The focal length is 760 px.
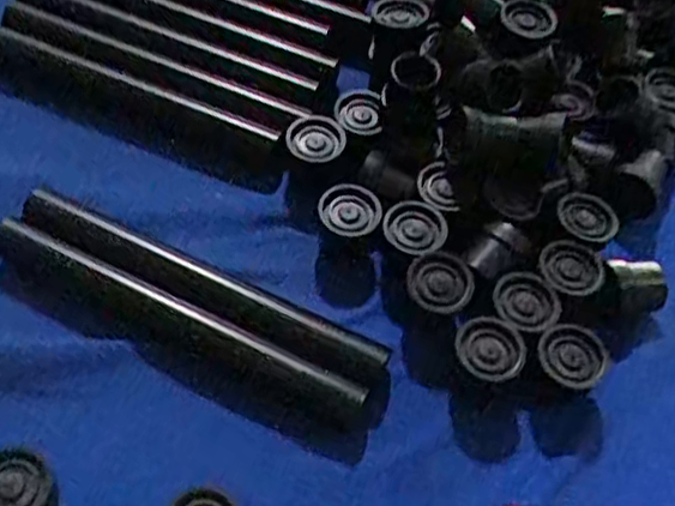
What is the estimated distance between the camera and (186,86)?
47.8cm

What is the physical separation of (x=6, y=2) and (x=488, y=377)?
38.8cm

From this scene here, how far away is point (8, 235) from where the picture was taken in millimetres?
412

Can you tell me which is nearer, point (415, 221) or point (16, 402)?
point (16, 402)

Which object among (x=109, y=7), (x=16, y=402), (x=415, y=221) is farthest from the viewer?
(x=109, y=7)

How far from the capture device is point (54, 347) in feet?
1.270

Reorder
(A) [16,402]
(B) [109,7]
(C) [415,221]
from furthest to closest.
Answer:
(B) [109,7] → (C) [415,221] → (A) [16,402]

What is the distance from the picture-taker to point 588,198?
1.453ft

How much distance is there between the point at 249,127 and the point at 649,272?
24.6cm

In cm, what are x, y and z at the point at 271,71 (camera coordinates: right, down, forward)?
(-4.3, -11.7, 48.9)

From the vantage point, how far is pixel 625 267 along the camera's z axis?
0.431m

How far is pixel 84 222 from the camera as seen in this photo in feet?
1.371

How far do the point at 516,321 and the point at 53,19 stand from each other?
1.170ft

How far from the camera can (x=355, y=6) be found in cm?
51.0

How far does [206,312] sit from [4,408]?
111 mm

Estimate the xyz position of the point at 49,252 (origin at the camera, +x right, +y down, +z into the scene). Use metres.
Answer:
(-0.157, 0.000, 0.407)

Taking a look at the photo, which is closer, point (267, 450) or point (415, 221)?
point (267, 450)

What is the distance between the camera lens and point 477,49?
464mm

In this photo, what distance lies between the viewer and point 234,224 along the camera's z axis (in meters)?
0.437

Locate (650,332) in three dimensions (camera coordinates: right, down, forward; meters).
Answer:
(0.177, 0.045, 0.440)

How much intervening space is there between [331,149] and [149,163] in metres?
0.107

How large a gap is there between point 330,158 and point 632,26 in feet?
0.746

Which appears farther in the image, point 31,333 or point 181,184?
point 181,184
